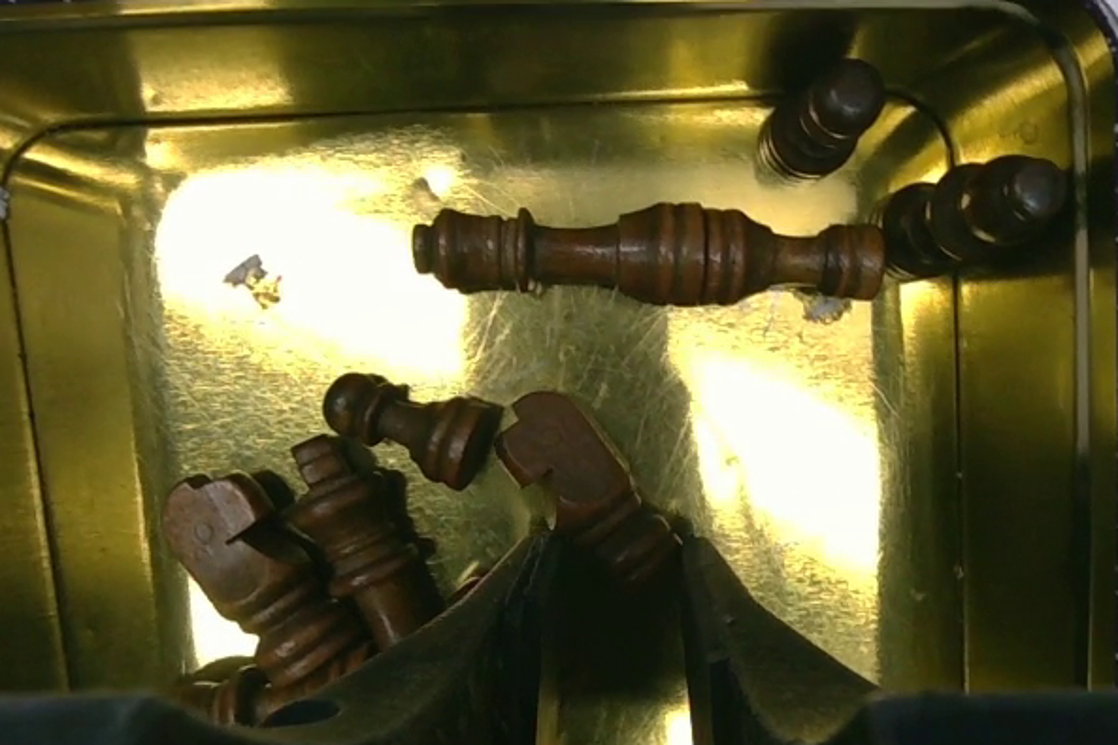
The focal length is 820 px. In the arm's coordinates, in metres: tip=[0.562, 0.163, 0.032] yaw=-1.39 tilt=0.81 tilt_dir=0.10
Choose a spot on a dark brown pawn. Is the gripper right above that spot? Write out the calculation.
Dark brown pawn: at (442, 430)
Spot straight below the gripper: (619, 550)
Error right in the picture ~ -0.031 m
Error up in the picture ~ 0.022 m
Picture right, in the arm's axes = (cos(yaw), sin(yaw)) = (cos(-1.39), sin(-1.39)) = (0.180, -0.984)
Picture up, in the arm's axes = (-sin(yaw), cos(yaw)) = (0.984, 0.180)
Move = error right * picture right + error up * picture up = -0.031 * (0.180, -0.984) + 0.022 * (0.984, 0.180) = (0.016, 0.034) m
Target = tip + move = (0.562, 0.163) + (0.016, 0.034) = (0.578, 0.197) m
Length of the move = sqrt(0.016**2 + 0.034**2) = 0.038 m
Lined up (within 0.02 m)? 0.038 >= 0.02, so no
